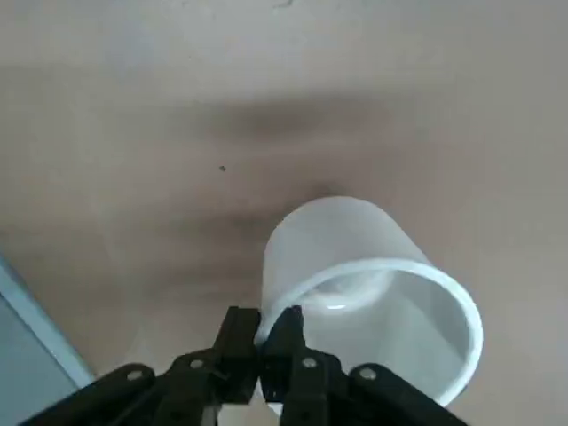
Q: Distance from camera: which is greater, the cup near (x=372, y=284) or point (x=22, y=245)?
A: Point (x=22, y=245).
